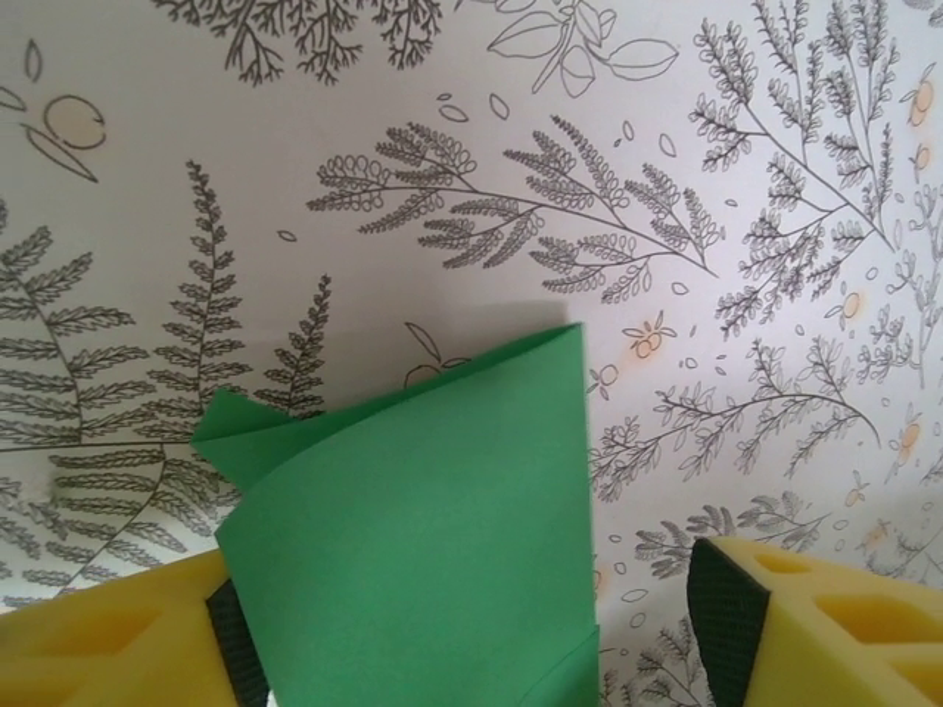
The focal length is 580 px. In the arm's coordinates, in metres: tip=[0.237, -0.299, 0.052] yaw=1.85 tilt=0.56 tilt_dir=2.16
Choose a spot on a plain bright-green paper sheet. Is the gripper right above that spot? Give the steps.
Plain bright-green paper sheet: at (457, 544)
Going straight down, the gripper lands at: (447, 523)
Error right in the picture ≈ 0.002 m
Error up in the picture ≈ -0.006 m
Picture right, in the arm's axes = (cos(yaw), sin(yaw)) = (cos(1.85), sin(1.85)) = (-0.276, 0.961)
Picture up, in the arm's axes = (-sin(yaw), cos(yaw)) = (-0.961, -0.276)
Move = error right × picture right + error up × picture up = 0.002 × (-0.276, 0.961) + (-0.006) × (-0.961, -0.276) = (0.005, 0.004) m
Goal = tip + move = (0.237, -0.299) + (0.005, 0.004) = (0.242, -0.295) m
Distance to move = √(0.005² + 0.004²) = 0.006 m
Lined up (within 0.02 m)? 0.006 < 0.02, so yes
